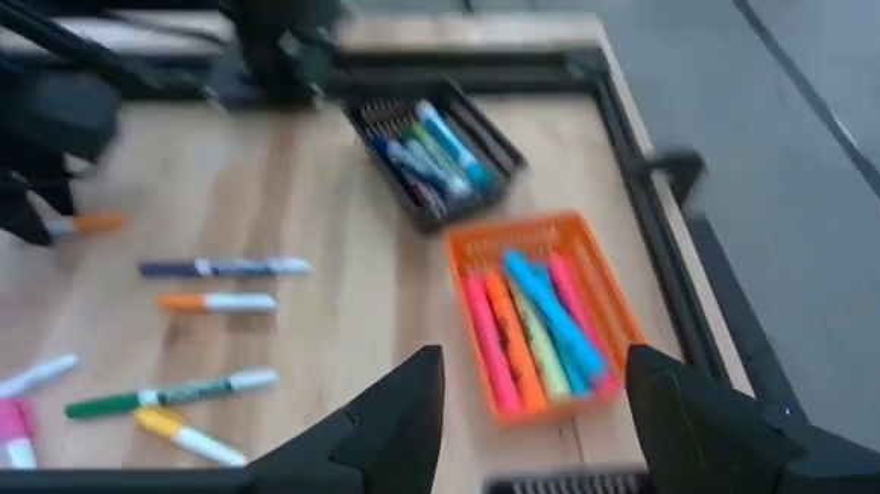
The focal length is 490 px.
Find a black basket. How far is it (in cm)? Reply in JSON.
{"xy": [380, 111], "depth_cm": 48.3}
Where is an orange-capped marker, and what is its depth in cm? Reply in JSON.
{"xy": [245, 303], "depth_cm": 38.6}
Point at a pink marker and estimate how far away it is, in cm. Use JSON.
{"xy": [15, 418], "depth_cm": 32.6}
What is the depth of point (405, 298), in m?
0.405
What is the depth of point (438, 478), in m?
0.327
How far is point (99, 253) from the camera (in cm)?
41.4
